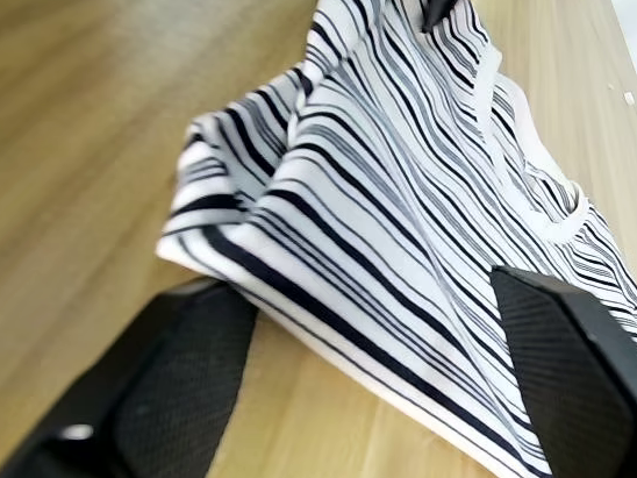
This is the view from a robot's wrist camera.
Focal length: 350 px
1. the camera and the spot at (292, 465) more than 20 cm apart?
Nope.
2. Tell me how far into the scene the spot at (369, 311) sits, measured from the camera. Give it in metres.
The camera sees the spot at (369, 311) at a depth of 0.113 m.
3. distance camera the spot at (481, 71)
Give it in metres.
The range from the camera to the spot at (481, 71) is 0.237 m.
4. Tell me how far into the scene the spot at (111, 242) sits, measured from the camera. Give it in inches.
Seen from the camera, the spot at (111, 242) lies at a depth of 3.9 in.
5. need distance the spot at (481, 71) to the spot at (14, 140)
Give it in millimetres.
The real-world distance between the spot at (481, 71) and the spot at (14, 140) is approximately 252 mm.
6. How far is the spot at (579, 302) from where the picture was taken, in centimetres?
The spot at (579, 302) has a depth from the camera of 6.4 cm.
